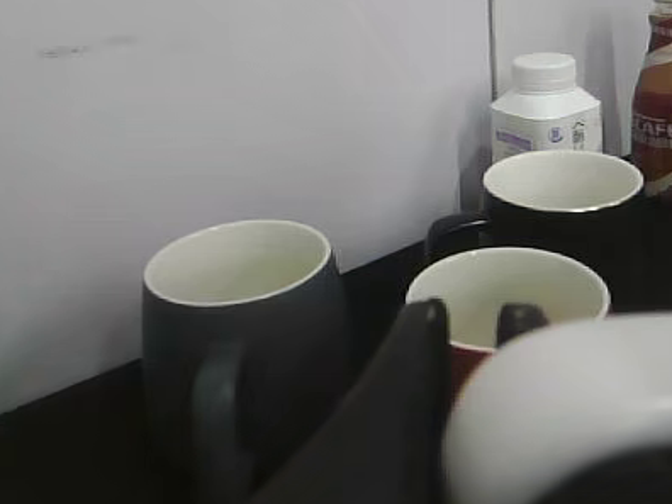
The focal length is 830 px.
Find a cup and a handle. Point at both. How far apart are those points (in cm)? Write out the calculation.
Cup: pixel (245, 336), depth ≈ 31.9 cm
Handle: pixel (223, 464), depth ≈ 29.6 cm
Offset in the image plane ≈ 3.9 cm
Depth offset = 31.9 − 29.6 = 2.3 cm
Distance = √(offset in the image plane² + depth offset²) = √(3.9² + 2.3²) = 4.5 cm
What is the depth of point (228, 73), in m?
0.439
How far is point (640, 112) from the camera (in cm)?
58.3
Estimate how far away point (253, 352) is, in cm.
32.0
